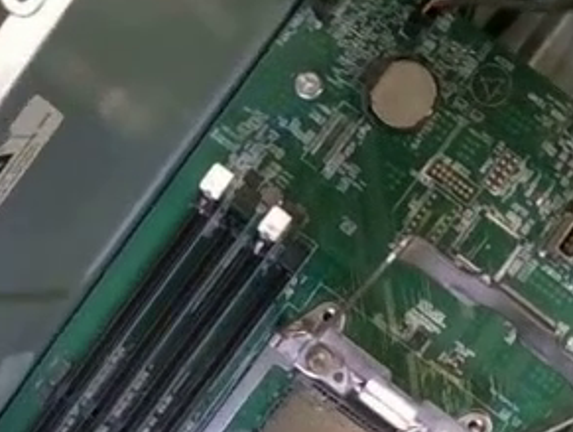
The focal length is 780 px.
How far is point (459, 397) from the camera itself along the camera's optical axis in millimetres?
233

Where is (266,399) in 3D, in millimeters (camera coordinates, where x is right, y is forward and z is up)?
(-6, 231, -56)

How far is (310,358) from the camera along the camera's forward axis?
22.6cm

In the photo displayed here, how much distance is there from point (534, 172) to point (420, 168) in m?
0.034

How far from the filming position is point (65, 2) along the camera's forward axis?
3.52 inches

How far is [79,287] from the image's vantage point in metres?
0.229

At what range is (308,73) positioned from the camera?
0.240 metres

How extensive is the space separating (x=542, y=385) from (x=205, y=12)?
0.148 m

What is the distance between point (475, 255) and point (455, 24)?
0.070 metres

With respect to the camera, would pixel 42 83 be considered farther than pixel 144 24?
No

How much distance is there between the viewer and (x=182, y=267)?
23.5cm

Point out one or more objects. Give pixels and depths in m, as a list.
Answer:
- open socket [377,389]: 0.220 m
- motherboard [522,253]: 0.237 m

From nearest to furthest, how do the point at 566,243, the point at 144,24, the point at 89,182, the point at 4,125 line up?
the point at 4,125 < the point at 144,24 < the point at 89,182 < the point at 566,243

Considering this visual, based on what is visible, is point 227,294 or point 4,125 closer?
point 4,125

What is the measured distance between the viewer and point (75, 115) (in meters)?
0.144

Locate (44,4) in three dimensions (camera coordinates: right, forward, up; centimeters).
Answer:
(-2.7, 8.9, 2.3)

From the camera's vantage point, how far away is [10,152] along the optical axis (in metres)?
0.128

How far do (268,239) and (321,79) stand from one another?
0.177 feet
